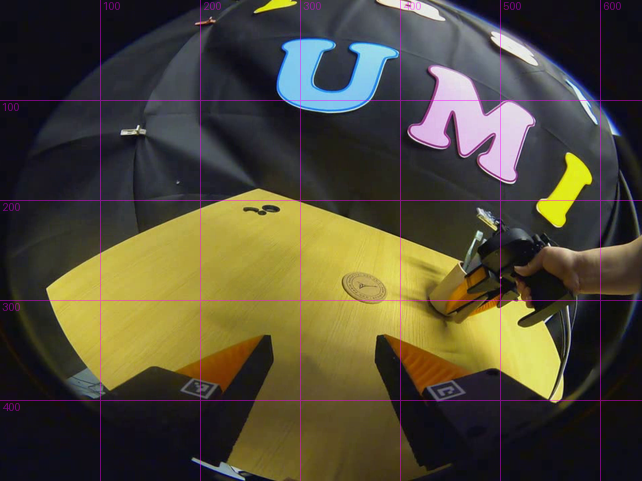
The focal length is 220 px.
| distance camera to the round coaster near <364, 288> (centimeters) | 37.0 |
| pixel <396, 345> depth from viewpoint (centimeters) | 12.3 |
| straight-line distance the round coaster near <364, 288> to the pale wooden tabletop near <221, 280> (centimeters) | 24.3 |
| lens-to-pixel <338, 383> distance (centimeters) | 19.0 |
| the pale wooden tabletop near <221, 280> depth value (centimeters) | 29.7 |
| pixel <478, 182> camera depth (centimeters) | 46.3 |
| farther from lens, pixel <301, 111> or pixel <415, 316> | pixel <301, 111> |
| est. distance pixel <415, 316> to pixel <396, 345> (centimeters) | 24.1 |
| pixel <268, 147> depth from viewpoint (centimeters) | 57.9 |
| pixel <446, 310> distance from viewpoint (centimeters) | 31.9 |
